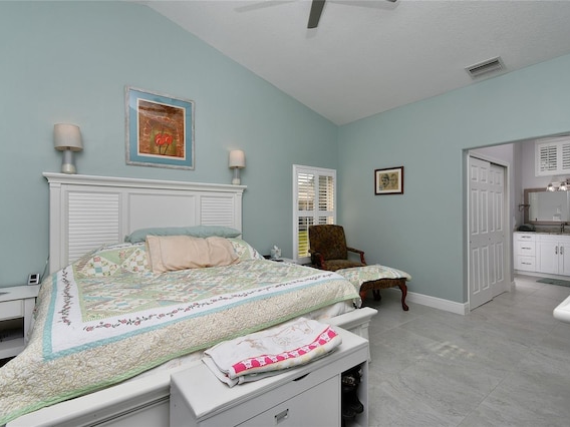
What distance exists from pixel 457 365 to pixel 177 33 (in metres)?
4.49

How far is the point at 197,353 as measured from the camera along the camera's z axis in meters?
1.38

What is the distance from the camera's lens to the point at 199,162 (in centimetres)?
353

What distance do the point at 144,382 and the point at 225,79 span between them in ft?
11.6

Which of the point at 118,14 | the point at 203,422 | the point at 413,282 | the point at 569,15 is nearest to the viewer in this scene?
the point at 203,422

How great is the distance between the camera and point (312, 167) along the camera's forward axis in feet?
14.9

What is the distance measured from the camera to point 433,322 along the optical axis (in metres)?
3.17

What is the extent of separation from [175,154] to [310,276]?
2276 mm

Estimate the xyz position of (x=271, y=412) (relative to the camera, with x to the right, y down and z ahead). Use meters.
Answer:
(-0.05, 0.83, 1.17)

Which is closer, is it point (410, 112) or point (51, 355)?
point (51, 355)

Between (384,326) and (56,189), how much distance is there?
357 centimetres

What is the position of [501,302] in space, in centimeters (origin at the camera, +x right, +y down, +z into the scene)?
(307, 126, 387)

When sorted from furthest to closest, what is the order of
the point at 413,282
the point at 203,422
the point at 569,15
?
the point at 413,282 → the point at 569,15 → the point at 203,422

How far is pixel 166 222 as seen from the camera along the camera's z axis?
3.27m

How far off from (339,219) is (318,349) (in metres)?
3.78

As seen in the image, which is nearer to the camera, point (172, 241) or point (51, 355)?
point (51, 355)

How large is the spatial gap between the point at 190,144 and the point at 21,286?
6.87ft

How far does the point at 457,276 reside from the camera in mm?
3424

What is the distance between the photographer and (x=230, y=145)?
3754 millimetres

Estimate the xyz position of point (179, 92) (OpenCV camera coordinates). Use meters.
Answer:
(-1.26, -1.45, 3.39)

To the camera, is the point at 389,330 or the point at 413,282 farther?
the point at 413,282

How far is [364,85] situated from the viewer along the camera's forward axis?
3.73m

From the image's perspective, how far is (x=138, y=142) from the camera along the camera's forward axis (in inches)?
124
